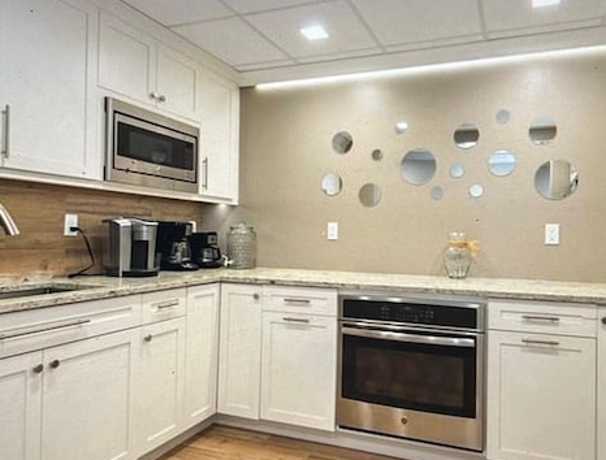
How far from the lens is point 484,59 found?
290 cm

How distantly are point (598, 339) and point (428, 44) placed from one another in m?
1.86

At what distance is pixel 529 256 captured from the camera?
2.77m

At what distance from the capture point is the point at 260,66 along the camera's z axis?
3280 mm

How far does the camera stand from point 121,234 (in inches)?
104

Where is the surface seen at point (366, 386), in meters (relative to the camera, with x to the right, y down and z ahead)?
(0.35, 0.87, 2.52)

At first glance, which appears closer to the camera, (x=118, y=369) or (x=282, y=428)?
(x=118, y=369)

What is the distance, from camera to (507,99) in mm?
2875

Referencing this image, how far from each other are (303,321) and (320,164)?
1235 mm

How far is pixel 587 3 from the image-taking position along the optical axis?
2243 millimetres

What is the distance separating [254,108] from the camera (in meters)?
3.63

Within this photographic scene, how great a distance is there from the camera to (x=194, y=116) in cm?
314

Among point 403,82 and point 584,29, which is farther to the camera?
point 403,82

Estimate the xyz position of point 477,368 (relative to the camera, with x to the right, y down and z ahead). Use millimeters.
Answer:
(881, 698, 2258)

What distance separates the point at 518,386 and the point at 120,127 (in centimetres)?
241

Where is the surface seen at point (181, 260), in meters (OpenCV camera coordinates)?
(-0.78, 0.21, 3.13)

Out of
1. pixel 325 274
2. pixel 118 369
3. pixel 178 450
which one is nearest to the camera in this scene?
pixel 118 369

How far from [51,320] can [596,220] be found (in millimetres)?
2812

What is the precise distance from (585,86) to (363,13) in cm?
138

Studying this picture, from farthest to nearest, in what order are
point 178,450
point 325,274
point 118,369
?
1. point 325,274
2. point 178,450
3. point 118,369

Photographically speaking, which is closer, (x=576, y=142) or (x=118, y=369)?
(x=118, y=369)

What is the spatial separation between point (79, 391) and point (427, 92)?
2.59 meters

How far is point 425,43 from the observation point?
9.11ft
